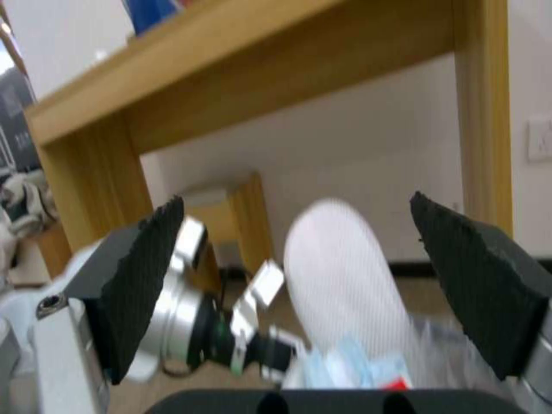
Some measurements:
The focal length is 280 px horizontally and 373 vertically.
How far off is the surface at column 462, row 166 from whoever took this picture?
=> The camera is 794 millimetres from the surface at column 462, row 166.
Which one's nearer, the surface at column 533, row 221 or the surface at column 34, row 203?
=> It's the surface at column 533, row 221.
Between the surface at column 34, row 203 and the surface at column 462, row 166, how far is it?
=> Looks like 1622 millimetres.
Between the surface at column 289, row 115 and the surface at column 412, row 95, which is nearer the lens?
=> The surface at column 412, row 95 is nearer the lens.
